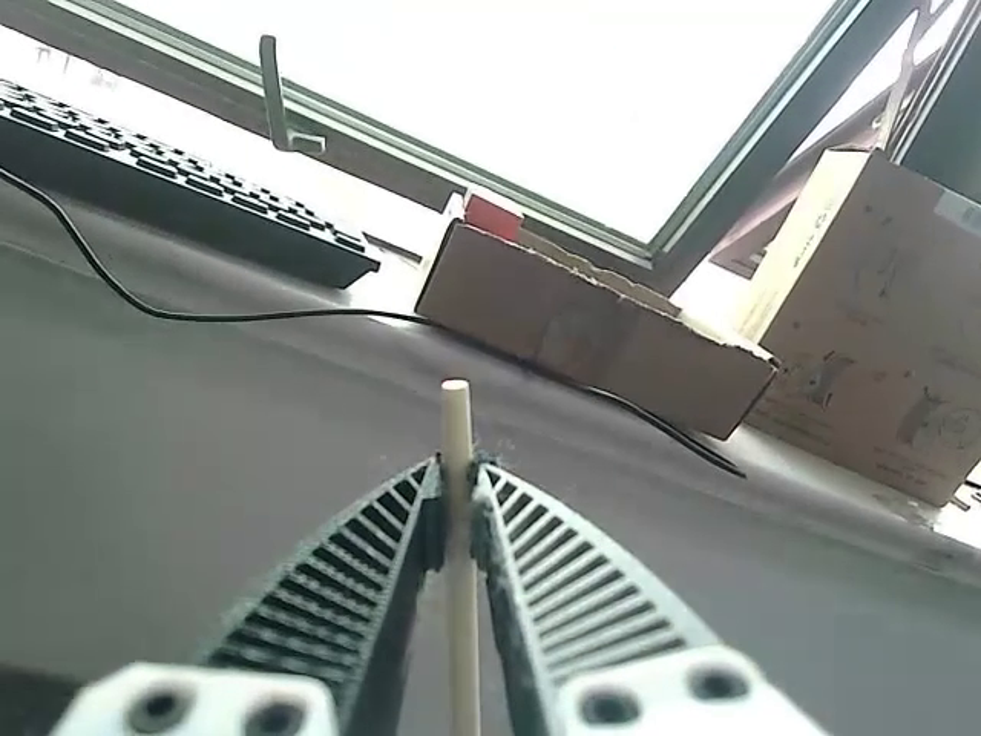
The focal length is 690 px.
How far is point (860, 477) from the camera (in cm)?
47.0
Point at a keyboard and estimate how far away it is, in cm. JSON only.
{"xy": [69, 152], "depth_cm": 28.3}
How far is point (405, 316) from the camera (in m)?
0.334
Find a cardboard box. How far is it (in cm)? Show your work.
Position in the image: (563, 315)
Edges: (437, 258), (757, 397)
Span in the image = sqrt((757 - 437)**2 + (397 - 258)**2) = 349 px
True span ~ 18.1 cm
Depth = focal length * true span / span in the image = 690 * 18.1 / 349 = 35.8 cm
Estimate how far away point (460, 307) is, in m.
0.336
